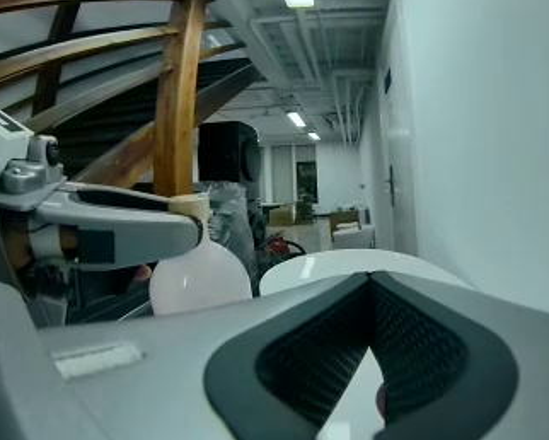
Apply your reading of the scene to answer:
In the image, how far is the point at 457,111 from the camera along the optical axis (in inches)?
19.90

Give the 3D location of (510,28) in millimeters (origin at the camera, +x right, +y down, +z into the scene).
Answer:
(367, -307, 226)

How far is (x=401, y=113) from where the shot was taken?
116.2 centimetres

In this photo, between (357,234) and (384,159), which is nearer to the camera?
(384,159)

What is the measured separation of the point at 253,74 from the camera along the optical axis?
7.940 feet

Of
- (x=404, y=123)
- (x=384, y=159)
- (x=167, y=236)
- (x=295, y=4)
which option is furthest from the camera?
(x=384, y=159)

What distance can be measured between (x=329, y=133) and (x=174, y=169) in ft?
8.946

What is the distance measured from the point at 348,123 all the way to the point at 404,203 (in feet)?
7.745

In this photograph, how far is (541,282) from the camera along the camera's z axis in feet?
0.911

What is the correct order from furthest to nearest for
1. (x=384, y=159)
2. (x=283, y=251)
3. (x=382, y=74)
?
(x=283, y=251)
(x=384, y=159)
(x=382, y=74)

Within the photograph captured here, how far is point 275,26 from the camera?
6.453 feet

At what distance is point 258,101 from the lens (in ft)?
11.610

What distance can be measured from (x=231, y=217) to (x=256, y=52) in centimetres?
147.7

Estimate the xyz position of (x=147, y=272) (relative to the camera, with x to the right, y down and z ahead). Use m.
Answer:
(-0.103, 0.043, 0.221)

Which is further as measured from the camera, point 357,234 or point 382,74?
point 357,234

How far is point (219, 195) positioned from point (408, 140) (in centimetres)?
125.8

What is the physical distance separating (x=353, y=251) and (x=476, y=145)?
676 millimetres

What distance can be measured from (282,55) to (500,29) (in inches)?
106.23

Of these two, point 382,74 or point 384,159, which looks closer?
point 382,74

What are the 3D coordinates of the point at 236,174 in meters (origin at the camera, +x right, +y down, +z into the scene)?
(-0.373, -0.419, 2.569)

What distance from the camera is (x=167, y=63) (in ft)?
3.957

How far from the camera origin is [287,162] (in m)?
4.185

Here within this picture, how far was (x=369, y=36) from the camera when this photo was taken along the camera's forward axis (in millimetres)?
1727
